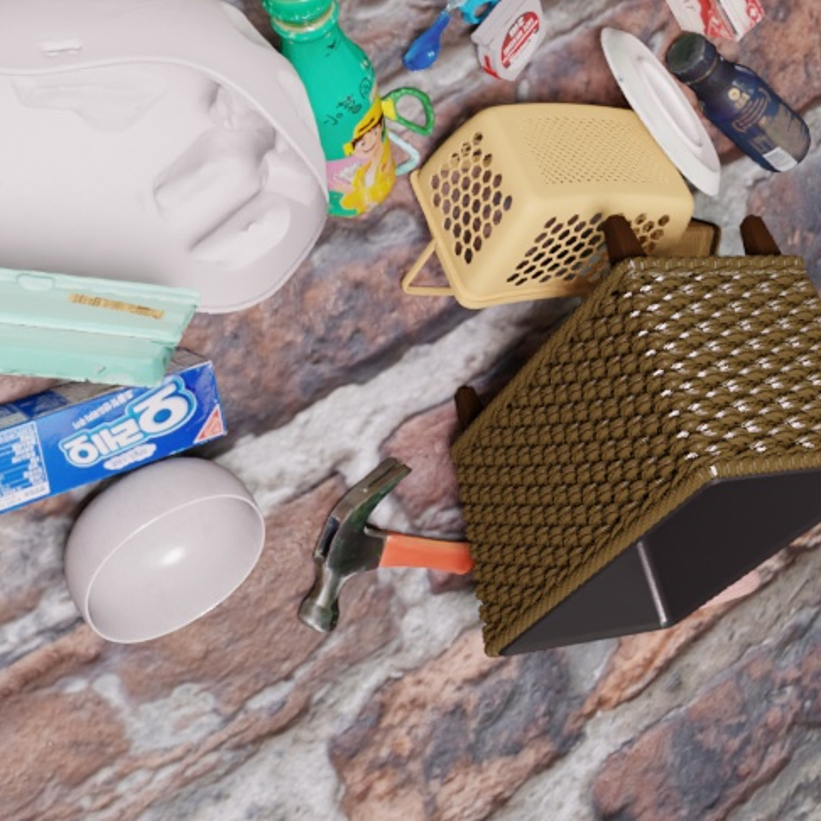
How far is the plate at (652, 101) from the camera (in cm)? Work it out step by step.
Endpoints: (603, 29), (719, 190)
Actual span ≈ 15.5 cm
Apparent span = sqrt((719 - 603)^2 + (190 - 29)^2) = 198 px
Focal length ≈ 1550 px
Distance = focal length * actual span / apparent span = 1550 * 15.5 / 198 = 121.3 cm
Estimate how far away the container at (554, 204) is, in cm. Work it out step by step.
Endpoints: (416, 200), (694, 200)
Actual span ≈ 20.9 cm
Apparent span = 694 - 416 = 278 px
Distance = focal length * actual span / apparent span = 1550 * 20.9 / 278 = 116.5 cm
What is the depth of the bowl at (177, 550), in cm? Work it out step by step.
Endpoints: (66, 549), (263, 549)
Actual span ≈ 13.2 cm
Apparent span = 263 - 66 = 197 px
Distance = focal length * actual span / apparent span = 1550 * 13.2 / 197 = 103.9 cm
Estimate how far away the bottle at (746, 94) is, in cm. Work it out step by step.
Endpoints: (672, 40), (802, 159)
Actual span ≈ 14.9 cm
Apparent span = sqrt((802 - 672)^2 + (159 - 40)^2) = 176 px
Distance = focal length * actual span / apparent span = 1550 * 14.9 / 176 = 131.2 cm
